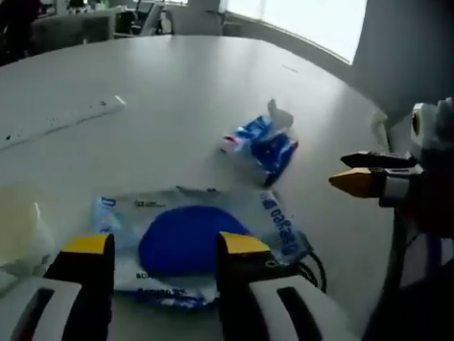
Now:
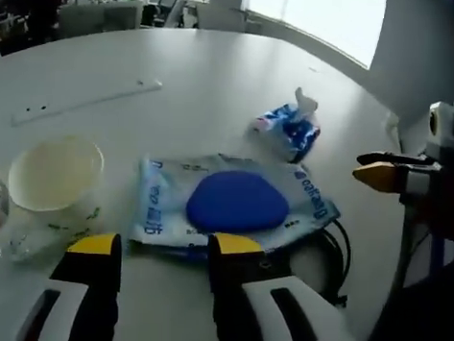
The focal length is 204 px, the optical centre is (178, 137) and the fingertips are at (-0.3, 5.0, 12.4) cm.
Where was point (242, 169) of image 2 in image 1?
[202, 203]
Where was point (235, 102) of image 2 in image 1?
[207, 116]
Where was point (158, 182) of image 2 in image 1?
[110, 222]
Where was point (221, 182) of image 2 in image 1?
[177, 220]
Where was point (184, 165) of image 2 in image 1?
[138, 202]
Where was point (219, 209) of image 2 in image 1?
[173, 250]
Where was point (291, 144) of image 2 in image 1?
[261, 167]
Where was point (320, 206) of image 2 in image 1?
[289, 240]
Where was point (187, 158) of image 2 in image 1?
[142, 194]
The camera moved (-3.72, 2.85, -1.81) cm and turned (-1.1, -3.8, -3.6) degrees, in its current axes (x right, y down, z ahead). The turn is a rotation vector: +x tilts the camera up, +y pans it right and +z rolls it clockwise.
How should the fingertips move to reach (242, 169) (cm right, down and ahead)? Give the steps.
Same point in image 1: (202, 203)
Lens distortion: small
Corrected for the turn = (202, 203) rotated by (1.1, 3.8, 3.6) degrees = (212, 201)
Shift in y = 201 - 169 = 32 px
Pixels from centre = 201 - 137 = 64 px
Depth = (focal length * move down - pixels from centre * move ahead) / shift = (204 * 2.85 - 64 * (-1.81)) / 32 = (581.4 - (-115.84)) / 32 = 697.24 / 32 = 21.8 cm
Right of the camera ≈ 7.1 cm
Down from the camera ≈ 3.6 cm
Offset = (right, down, depth) - fingertips = (7.1, 3.6, 21.8) - (-0.3, 5.0, 12.4) = (7.4, -1.4, 9.4) cm
Would closing now pinch that exact spot? no
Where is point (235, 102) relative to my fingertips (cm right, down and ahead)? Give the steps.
Same point in image 1: (207, 116)
Lens distortion: too large to triangulate
Estimated depth ≈ 34.6 cm
Right of the camera ≈ 10.0 cm
Down from the camera ≈ -6.1 cm
Offset = (right, down, depth) - fingertips = (10.0, -6.1, 34.6) - (-0.3, 5.0, 12.4) = (10.3, -11.1, 22.2) cm
Would closing now pinch that exact spot? no
